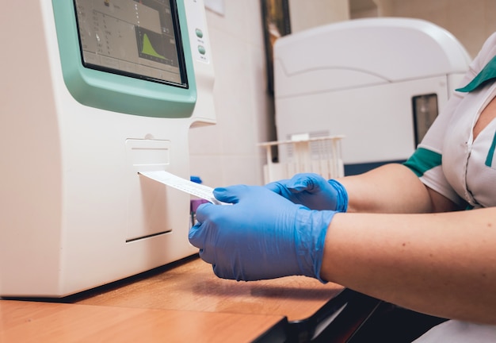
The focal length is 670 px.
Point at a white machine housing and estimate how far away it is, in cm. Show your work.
Pixel: (363, 84)
Endpoints: (276, 103), (469, 59)
Size in pixels = √((469 - 276)² + (103 - 59)²) = 198 px
Real size ≈ 46.0 cm
Depth = focal length · real size / size in pixels = 670 · 46.0 / 198 = 155.7 cm
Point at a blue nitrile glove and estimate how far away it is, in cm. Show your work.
Pixel: (259, 234)
Endpoints: (191, 228), (324, 242)
Size in pixels = √((324 - 191)² + (242 - 228)²) = 134 px
Real size ≈ 15.4 cm
Depth = focal length · real size / size in pixels = 670 · 15.4 / 134 = 77.0 cm
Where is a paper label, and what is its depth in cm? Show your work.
Pixel: (183, 185)
Endpoints: (139, 171), (223, 202)
Size in pixels = √((223 - 139)² + (202 - 171)²) = 90 px
Real size ≈ 11.6 cm
Depth = focal length · real size / size in pixels = 670 · 11.6 / 90 = 86.4 cm
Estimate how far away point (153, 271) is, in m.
0.95
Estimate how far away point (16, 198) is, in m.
0.82
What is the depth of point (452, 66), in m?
1.44
